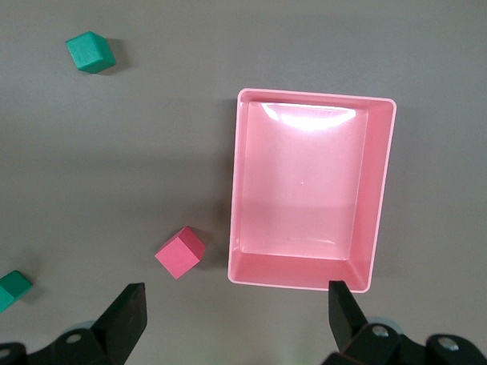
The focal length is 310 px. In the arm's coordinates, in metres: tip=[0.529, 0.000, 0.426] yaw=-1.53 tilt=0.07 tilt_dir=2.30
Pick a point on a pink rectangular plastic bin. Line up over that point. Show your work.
Pink rectangular plastic bin: at (312, 150)
Where the gripper would land: (263, 168)
Error right in the picture: about 0.091 m
Error up in the picture: about 0.034 m
Picture right, in the arm's axes = (cos(yaw), sin(yaw)) = (cos(-1.53), sin(-1.53)) = (0.041, -0.999)
Picture up, in the arm's axes = (-sin(yaw), cos(yaw)) = (0.999, 0.041)
Move = error right * picture right + error up * picture up = 0.091 * (0.041, -0.999) + 0.034 * (0.999, 0.041) = (0.038, -0.090) m
New position = tip + move = (0.529, 0.000) + (0.038, -0.090) = (0.567, -0.090) m
Length of the move = sqrt(0.038^2 + (-0.090)^2) = 0.098 m
Lined up to begin with (within 0.02 m)? 0.098 >= 0.02, so no
